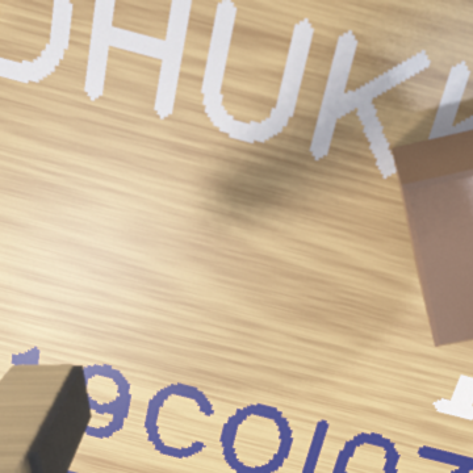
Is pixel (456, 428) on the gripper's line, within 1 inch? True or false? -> false
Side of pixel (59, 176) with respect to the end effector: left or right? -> left
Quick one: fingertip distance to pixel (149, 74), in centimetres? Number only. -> 6.8
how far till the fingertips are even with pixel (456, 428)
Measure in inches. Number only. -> 1.3
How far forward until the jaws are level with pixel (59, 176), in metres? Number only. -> 0.046
